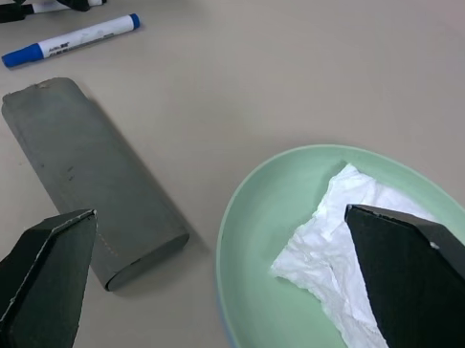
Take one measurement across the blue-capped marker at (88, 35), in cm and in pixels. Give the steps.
Actual size ≈ 12.5 cm
Opposite edges: (3, 62), (139, 20)
Size in pixels = √((139 − 3)² + (62 − 20)²) = 142 px
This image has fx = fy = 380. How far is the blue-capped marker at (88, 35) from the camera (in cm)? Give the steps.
Distance = focal length × actual size / size in pixels = 380 × 12.5 / 142 = 33.5 cm
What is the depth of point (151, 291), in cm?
22.3
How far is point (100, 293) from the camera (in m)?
0.219
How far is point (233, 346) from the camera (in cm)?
19.4
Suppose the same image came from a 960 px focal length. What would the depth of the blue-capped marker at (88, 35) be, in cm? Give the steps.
Distance = focal length × actual size / size in pixels = 960 × 12.5 / 142 = 84.5 cm
